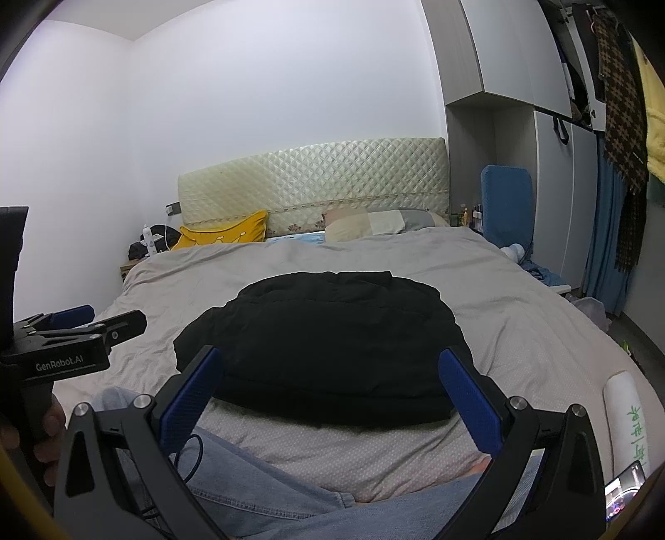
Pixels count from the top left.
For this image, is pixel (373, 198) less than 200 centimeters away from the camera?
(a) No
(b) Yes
(b) Yes
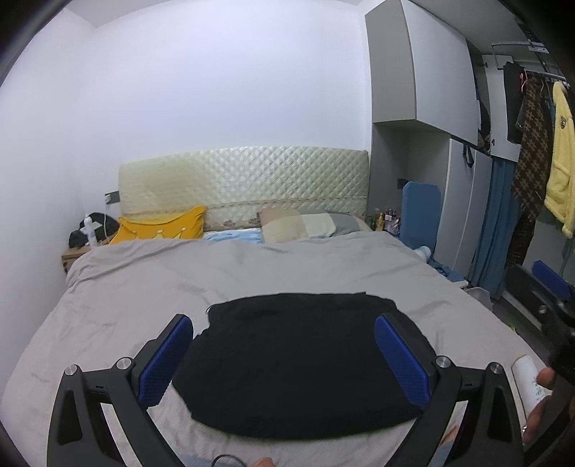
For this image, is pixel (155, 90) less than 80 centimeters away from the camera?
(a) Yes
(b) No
(b) No
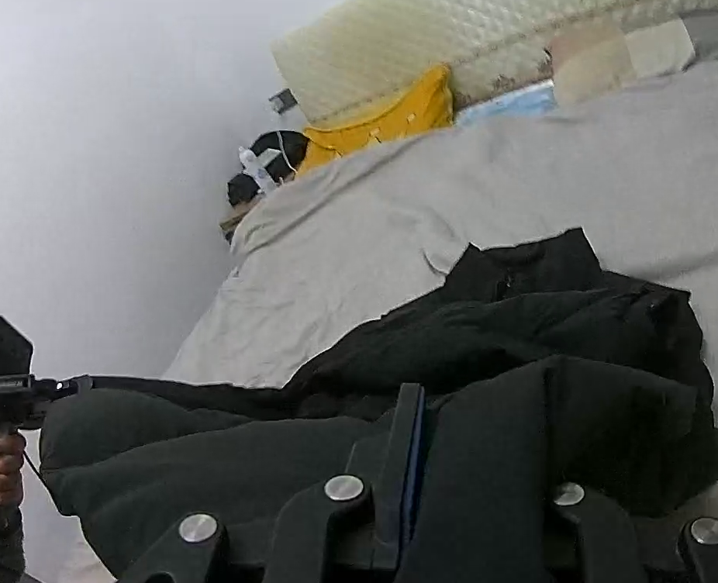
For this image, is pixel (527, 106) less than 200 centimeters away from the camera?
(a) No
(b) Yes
(b) Yes
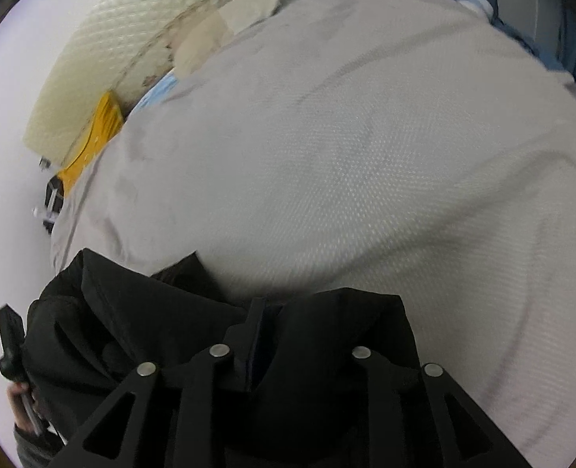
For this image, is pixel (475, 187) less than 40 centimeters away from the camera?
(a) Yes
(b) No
(a) Yes
